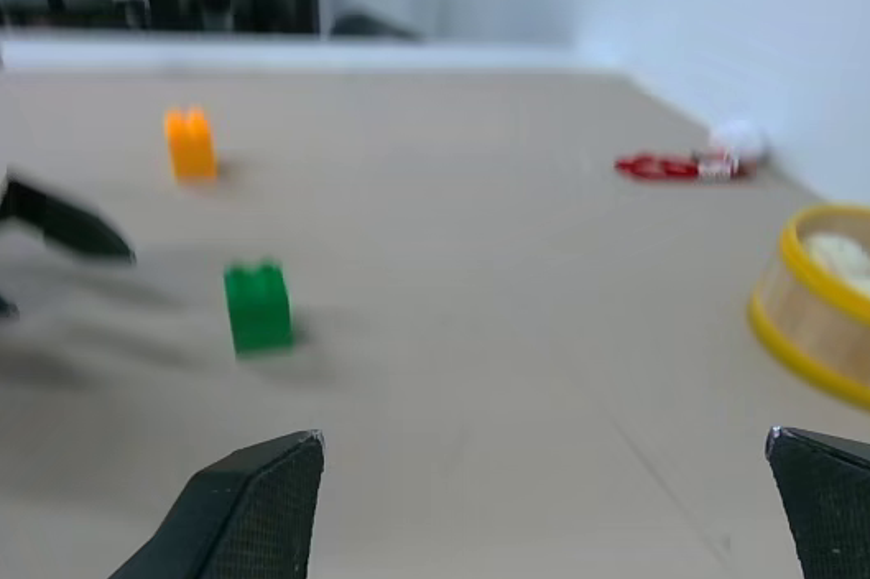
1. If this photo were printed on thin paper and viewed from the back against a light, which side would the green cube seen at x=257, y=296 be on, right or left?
Right.
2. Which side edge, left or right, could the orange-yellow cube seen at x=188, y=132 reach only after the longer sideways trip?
Right.
